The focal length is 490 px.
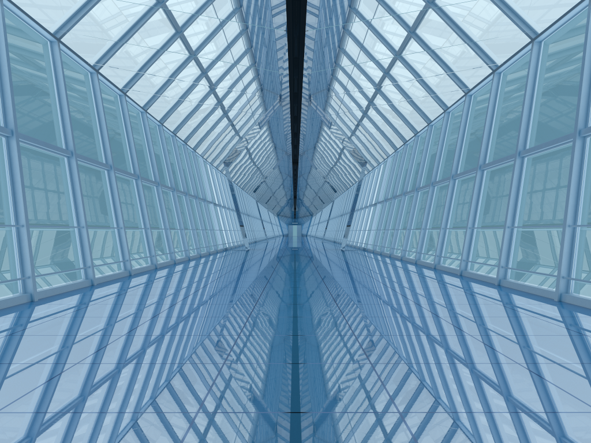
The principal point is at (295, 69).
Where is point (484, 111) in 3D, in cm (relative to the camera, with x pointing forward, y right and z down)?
(3309, 1280, 287)

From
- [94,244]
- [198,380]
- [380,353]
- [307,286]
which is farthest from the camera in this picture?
[94,244]

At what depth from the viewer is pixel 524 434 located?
2.19m

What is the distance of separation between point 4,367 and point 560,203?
3437cm

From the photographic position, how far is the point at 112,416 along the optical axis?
2.40 m

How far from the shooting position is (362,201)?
2467 centimetres

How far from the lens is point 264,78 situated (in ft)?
30.6

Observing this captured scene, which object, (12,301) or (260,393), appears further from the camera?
(12,301)

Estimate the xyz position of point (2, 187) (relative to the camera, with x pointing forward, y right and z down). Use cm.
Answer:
(3304, -1980, 801)

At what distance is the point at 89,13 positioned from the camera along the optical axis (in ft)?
25.7

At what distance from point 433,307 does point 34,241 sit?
99.9 ft

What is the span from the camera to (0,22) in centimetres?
762

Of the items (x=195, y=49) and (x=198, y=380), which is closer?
(x=198, y=380)

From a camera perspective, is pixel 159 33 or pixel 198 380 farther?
pixel 159 33

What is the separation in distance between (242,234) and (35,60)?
24.6 m

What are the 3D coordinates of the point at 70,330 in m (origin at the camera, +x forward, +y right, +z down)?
(4.47, -2.06, 2.39)

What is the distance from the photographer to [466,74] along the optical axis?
1127 centimetres

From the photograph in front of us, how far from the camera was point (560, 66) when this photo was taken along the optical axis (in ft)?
126

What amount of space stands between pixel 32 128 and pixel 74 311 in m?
33.3

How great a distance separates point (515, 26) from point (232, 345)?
7080 millimetres

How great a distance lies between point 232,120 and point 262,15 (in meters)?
7.88

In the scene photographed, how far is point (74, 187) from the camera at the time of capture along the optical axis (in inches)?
346

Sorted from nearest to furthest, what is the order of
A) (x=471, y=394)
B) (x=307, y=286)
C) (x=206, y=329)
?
1. (x=471, y=394)
2. (x=206, y=329)
3. (x=307, y=286)
